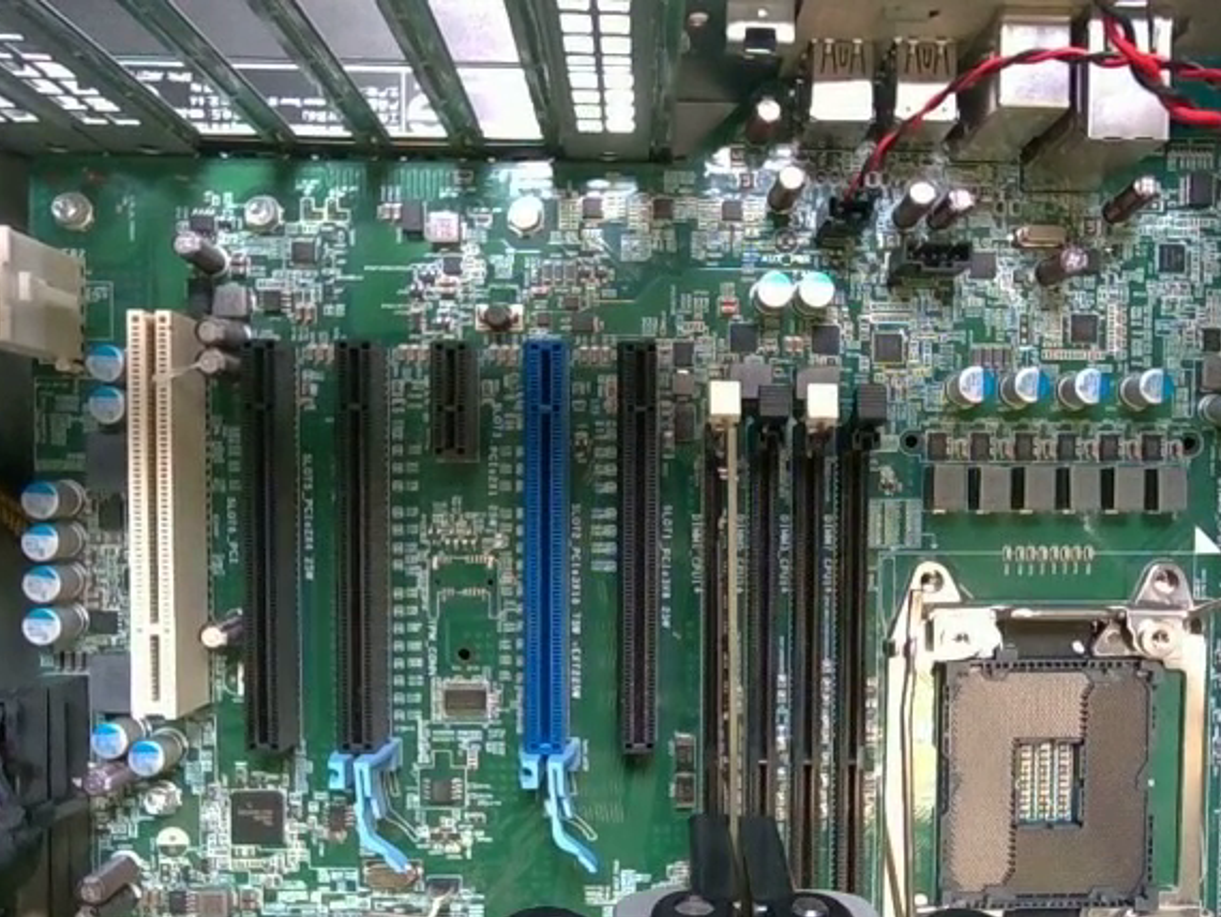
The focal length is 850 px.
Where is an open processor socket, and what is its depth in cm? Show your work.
Position in the image: (1035, 761)
Opposite edges: (885, 762), (1202, 762)
Size in the image = 1202 - 885 = 317 px
Physical size: about 7.7 cm
Depth = focal length * physical size / size in the image = 850 * 7.7 / 317 = 20.6 cm
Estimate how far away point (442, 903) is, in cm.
19.6
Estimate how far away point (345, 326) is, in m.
0.19
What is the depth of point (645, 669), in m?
0.19
